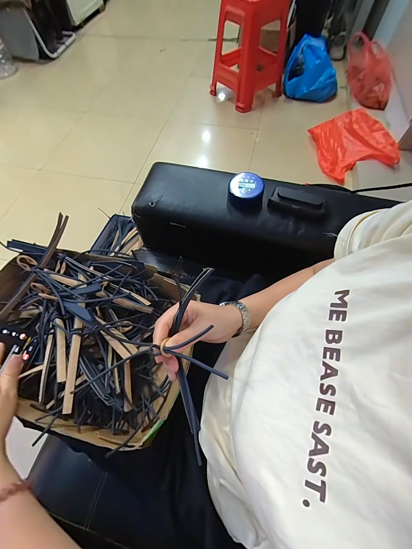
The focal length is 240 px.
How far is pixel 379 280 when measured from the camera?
0.732 feet

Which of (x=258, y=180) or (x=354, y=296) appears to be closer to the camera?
(x=354, y=296)

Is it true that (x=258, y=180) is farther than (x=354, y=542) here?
Yes

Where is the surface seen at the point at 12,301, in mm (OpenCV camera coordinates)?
(-321, 46, 393)

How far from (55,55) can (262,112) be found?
182.5cm

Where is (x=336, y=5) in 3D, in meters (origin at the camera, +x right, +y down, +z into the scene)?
(0.748, -1.552, 1.461)

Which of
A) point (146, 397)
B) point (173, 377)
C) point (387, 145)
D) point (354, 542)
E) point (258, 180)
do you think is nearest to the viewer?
point (354, 542)

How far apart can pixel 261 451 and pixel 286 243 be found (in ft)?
1.19

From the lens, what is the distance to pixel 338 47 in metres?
1.60

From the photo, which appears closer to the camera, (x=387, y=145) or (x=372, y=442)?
(x=372, y=442)

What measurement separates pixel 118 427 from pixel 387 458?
13.11 inches

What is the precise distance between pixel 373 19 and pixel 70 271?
1.92 metres

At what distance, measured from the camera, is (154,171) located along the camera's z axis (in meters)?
0.56

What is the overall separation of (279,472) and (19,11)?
292.0cm

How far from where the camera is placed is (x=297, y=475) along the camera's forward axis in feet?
0.61

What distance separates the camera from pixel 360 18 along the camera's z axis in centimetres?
123.2

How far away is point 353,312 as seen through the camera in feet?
0.73

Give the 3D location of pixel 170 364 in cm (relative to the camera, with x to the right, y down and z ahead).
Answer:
(-4.3, 10.6, 28.2)

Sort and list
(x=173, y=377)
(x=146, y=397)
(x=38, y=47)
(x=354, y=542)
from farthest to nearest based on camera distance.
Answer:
(x=38, y=47) → (x=146, y=397) → (x=173, y=377) → (x=354, y=542)

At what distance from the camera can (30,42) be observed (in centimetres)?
186.7

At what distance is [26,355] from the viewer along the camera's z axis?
379mm

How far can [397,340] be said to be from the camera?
0.19 m

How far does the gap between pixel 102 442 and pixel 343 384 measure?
0.29 metres
